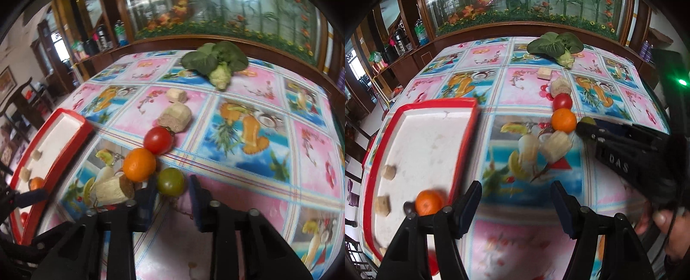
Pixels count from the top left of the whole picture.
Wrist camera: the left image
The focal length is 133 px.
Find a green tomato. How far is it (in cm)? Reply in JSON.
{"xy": [171, 182], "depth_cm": 10.9}
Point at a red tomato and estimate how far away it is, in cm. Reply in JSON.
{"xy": [159, 140], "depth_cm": 13.4}
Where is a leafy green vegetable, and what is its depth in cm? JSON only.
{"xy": [215, 60], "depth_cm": 19.0}
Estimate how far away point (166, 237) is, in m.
0.098
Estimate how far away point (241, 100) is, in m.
0.193
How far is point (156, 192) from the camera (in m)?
0.101
